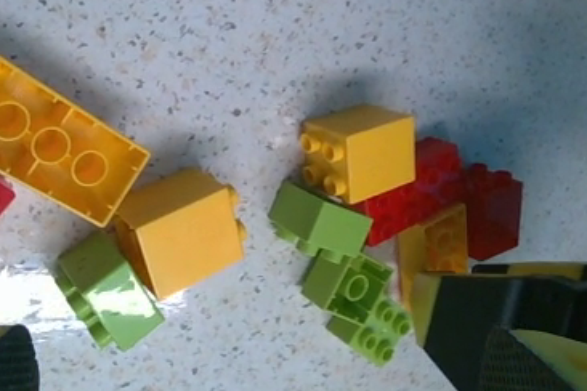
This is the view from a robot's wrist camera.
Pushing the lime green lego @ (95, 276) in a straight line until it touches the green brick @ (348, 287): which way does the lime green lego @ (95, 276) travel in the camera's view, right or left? Right.
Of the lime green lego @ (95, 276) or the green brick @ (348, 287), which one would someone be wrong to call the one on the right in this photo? The lime green lego.
